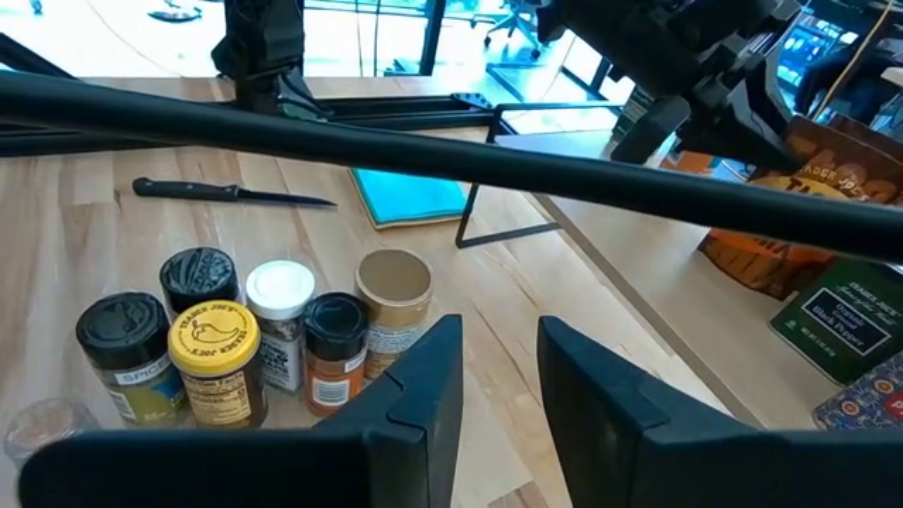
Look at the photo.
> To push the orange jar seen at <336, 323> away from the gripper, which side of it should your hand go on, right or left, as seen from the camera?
right
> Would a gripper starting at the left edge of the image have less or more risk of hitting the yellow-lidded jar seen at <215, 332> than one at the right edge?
more
